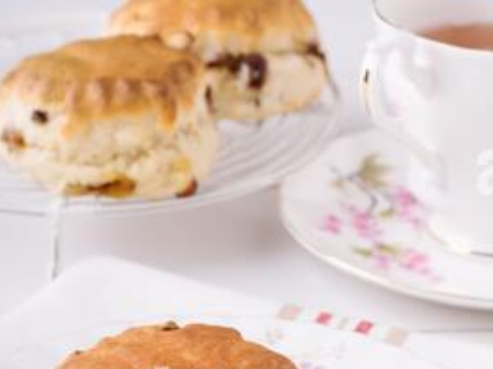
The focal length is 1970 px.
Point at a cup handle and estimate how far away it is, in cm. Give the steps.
Position in the image: (387, 105)
Opposite edges: (373, 40), (439, 184)
Apparent span = √((439 − 373)² + (184 − 40)²) = 158 px
Physical span ≈ 5.2 cm
Depth = focal length × physical span / apparent span = 1970 × 5.2 / 158 = 64.8 cm
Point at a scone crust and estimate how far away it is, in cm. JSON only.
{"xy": [182, 364], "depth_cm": 51.7}
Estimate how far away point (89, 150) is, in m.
0.654
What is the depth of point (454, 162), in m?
0.647
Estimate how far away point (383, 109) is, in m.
0.647
